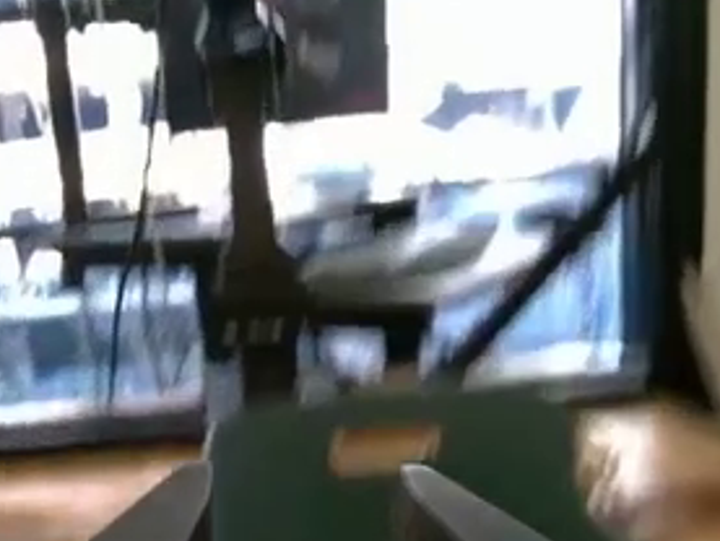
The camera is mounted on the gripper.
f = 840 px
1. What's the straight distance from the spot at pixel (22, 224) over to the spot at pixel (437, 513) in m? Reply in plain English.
About 3.134 m, straight-line.
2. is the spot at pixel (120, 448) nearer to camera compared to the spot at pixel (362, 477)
No.
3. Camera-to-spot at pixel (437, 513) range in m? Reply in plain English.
Looks like 0.089 m.
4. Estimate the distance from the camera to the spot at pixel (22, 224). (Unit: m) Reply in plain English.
Maybe 2.959 m.
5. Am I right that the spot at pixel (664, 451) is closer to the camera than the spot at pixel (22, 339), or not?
Yes.
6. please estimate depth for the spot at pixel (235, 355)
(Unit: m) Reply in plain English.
The depth is 0.766 m.
